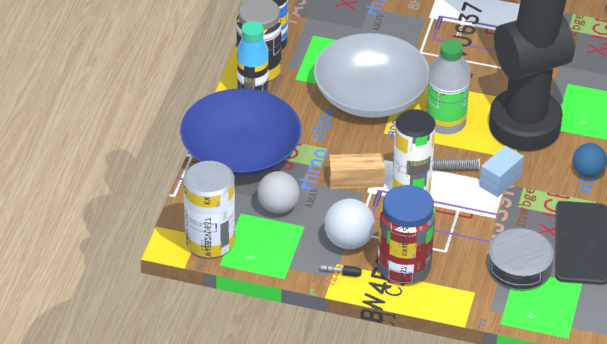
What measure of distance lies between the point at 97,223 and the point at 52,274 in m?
0.15

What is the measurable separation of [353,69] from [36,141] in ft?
4.20

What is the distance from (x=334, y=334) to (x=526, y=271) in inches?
45.02

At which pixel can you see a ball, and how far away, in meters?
[349, 223], 2.982 meters

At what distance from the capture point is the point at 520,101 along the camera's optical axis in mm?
3129

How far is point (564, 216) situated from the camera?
3.06 m

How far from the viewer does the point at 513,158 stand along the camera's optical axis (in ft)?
10.17

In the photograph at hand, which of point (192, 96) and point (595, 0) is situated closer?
point (595, 0)

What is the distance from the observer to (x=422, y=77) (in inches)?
127.09

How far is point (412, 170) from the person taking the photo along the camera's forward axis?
3.04 meters

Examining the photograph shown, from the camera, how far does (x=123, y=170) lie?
4353 mm

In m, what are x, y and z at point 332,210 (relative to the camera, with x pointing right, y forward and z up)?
(0.038, 2.999, -0.050)

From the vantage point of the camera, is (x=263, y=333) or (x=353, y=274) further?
(x=263, y=333)

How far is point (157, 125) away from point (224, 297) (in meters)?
0.47

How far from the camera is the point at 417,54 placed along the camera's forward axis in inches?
127.80

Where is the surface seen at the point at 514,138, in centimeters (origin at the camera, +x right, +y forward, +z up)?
(29.1, 315.0, 4.6)

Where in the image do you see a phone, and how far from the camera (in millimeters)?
(581, 242), 3032 millimeters

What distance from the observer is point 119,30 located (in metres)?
4.64
